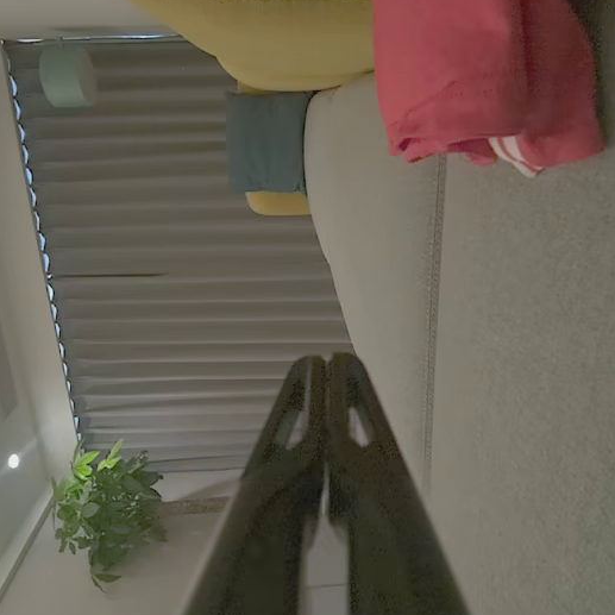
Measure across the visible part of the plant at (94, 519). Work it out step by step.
True span ≈ 76.6 cm
Endpoints: (59, 549), (153, 471)
Span in pixels = √((153 - 59)² + (549 - 471)²) = 122 px
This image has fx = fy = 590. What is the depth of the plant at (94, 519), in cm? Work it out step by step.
Depth = focal length · true span / span in pixels = 590 · 76.6 / 122 = 370.4 cm
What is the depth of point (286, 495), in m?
0.075
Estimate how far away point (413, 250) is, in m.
0.662
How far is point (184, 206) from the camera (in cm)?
380.7
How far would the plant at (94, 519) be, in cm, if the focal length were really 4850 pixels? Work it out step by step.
Depth = focal length · true span / span in pixels = 4850 · 76.6 / 122 = 3045.2 cm
